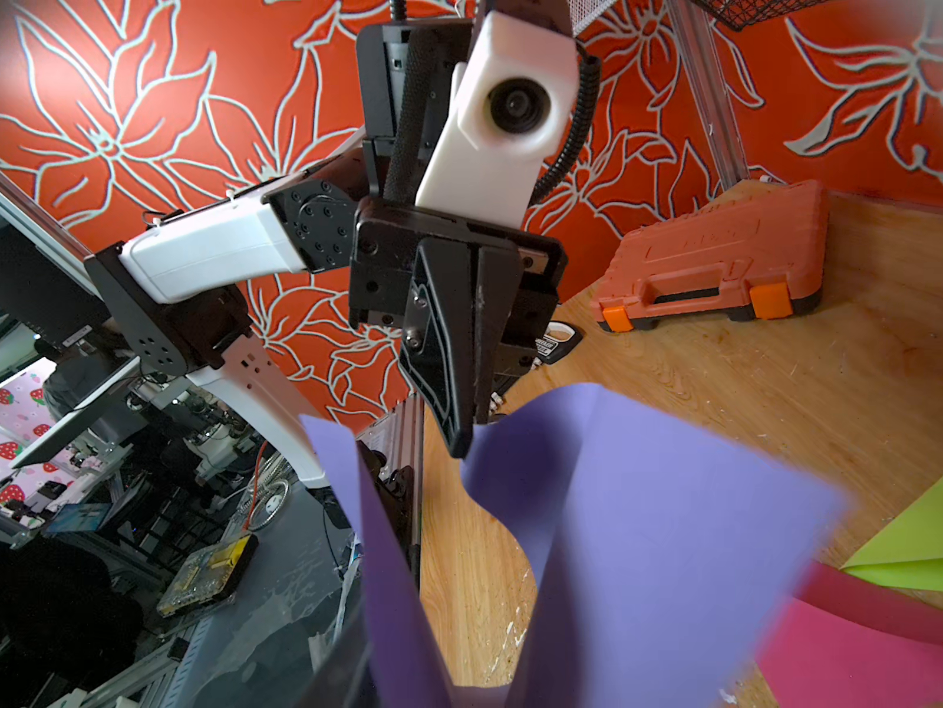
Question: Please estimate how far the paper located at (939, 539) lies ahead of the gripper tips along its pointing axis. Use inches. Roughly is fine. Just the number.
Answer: 5

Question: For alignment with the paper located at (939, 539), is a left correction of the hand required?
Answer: nope

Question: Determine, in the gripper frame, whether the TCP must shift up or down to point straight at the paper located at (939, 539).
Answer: down

